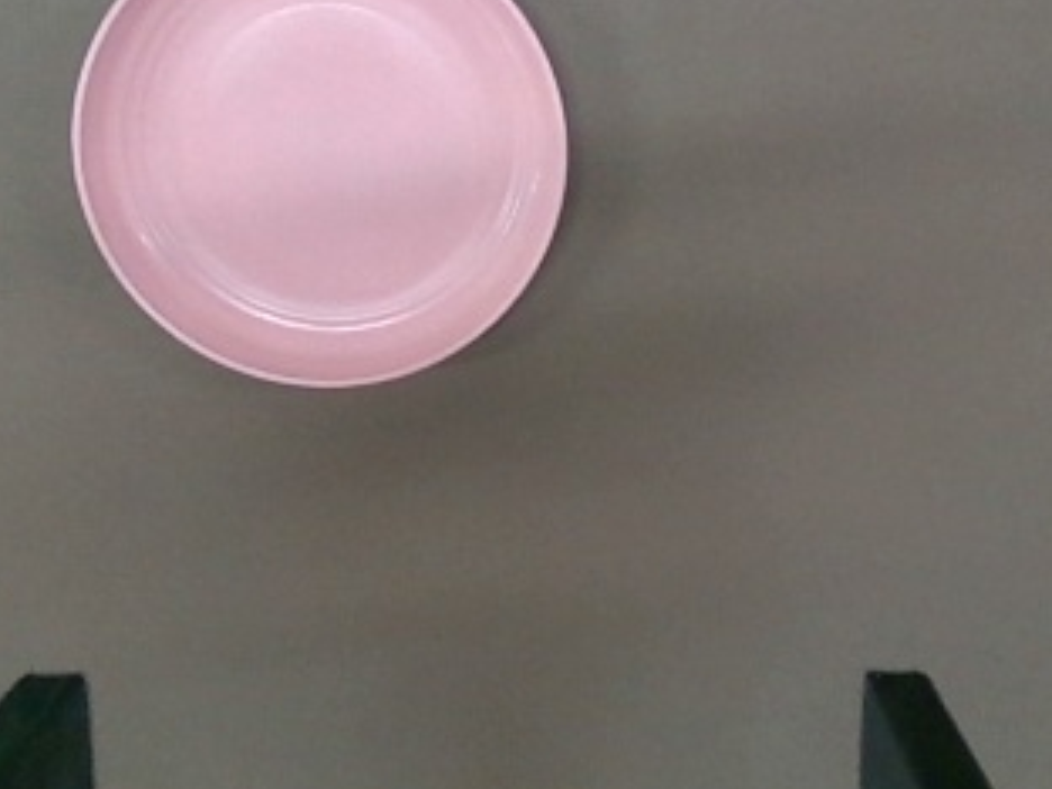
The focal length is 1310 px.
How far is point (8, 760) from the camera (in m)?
0.13
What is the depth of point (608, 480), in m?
0.59
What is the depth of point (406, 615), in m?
0.60
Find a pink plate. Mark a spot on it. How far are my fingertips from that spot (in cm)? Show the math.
Where the fingertips would meet: pixel (481, 700), depth ≈ 16.4 cm
Pink plate: pixel (325, 143), depth ≈ 54.9 cm
Ahead = object depth - fingertip depth = 54.9 - 16.4 = 38.5 cm
Right of the fingertips ≈ -9.0 cm
Down from the fingertips ≈ -8.9 cm
Straight-line distance = sqrt(ahead^2 + right^2 + down^2) = sqrt(38.5^2 + (-9.0)^2 + (-8.9)^2) = 40.5 cm
